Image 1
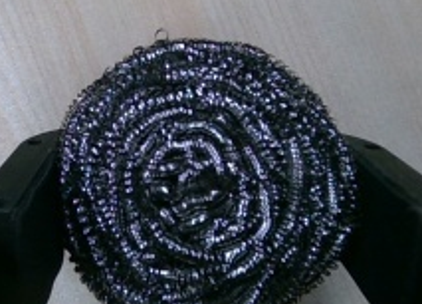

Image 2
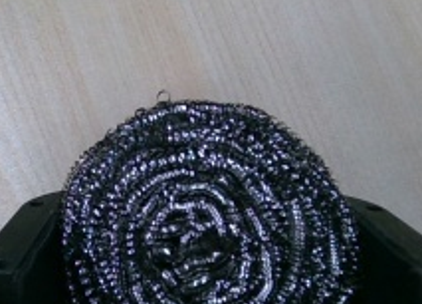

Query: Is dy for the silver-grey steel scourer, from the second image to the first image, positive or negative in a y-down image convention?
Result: negative
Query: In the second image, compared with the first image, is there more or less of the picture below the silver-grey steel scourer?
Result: less
